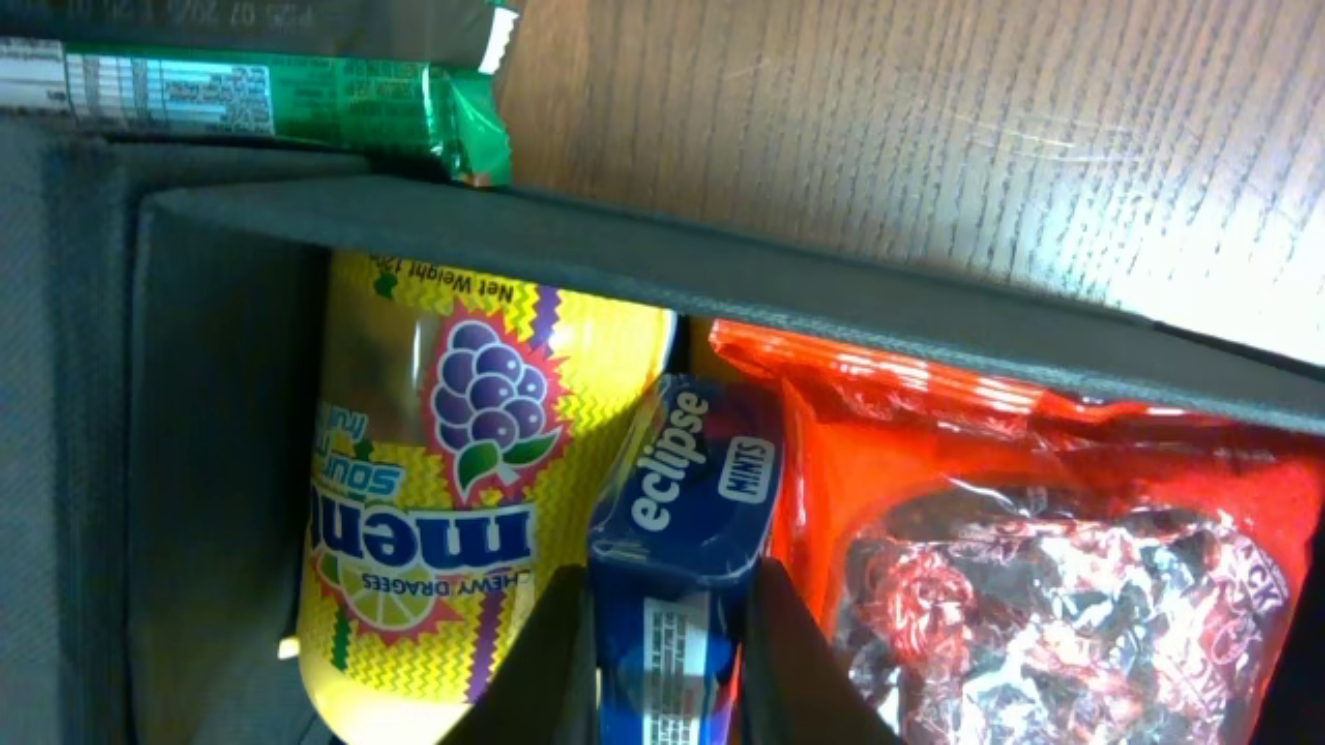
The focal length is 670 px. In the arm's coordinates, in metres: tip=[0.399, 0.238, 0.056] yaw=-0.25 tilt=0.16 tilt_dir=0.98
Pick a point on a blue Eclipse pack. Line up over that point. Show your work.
Blue Eclipse pack: at (684, 514)
Spot straight below the gripper: (655, 615)
Gap right in the image ≈ 0.004 m
Gap up in the image ≈ 0.018 m
Image right, in the arm's axes = (cos(yaw), sin(yaw)) = (cos(-0.25), sin(-0.25)) = (0.969, -0.247)
Image up, in the arm's axes = (-sin(yaw), cos(yaw)) = (0.247, 0.969)
Move = gap right * image right + gap up * image up = 0.004 * (0.969, -0.247) + 0.018 * (0.247, 0.969) = (0.008, 0.016) m
New position = tip + move = (0.399, 0.238) + (0.008, 0.016) = (0.407, 0.254) m
Length of the move = sqrt(0.008^2 + 0.016^2) = 0.018 m
Lined up to begin with (within 0.02 m)? 0.018 < 0.02, so yes
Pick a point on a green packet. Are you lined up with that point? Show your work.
Green packet: at (388, 106)
Spot straight below the gripper: (655, 615)
Gap right in the image ≈ -0.046 m
Gap up in the image ≈ 0.072 m
Image right, in the arm's axes = (cos(yaw), sin(yaw)) = (cos(-0.25), sin(-0.25)) = (0.969, -0.247)
Image up, in the arm's axes = (-sin(yaw), cos(yaw)) = (0.247, 0.969)
Move = gap right * image right + gap up * image up = -0.046 * (0.969, -0.247) + 0.072 * (0.247, 0.969) = (-0.027, 0.081) m
New position = tip + move = (0.399, 0.238) + (-0.027, 0.081) = (0.372, 0.319) m
Length of the move = sqrt((-0.027)^2 + 0.081^2) = 0.085 m
Lined up (within 0.02 m)? 0.085 >= 0.02, so no
